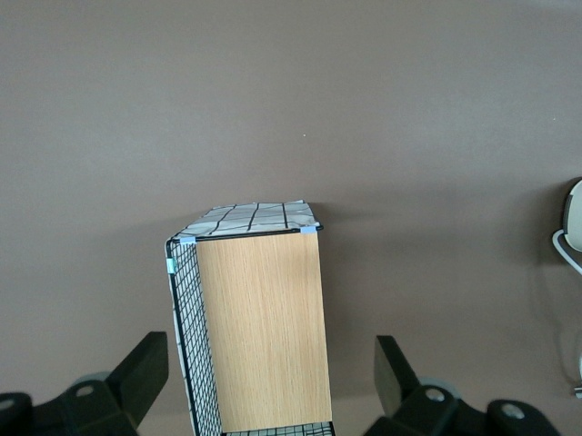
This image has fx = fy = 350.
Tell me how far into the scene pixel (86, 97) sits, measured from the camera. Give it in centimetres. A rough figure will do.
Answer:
55cm
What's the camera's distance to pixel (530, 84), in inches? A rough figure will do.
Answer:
22in
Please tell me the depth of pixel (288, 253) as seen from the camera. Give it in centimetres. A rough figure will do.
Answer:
40cm
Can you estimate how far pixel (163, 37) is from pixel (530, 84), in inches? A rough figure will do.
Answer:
23in
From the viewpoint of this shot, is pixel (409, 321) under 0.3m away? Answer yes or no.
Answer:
no
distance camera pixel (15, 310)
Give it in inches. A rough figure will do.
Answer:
23in
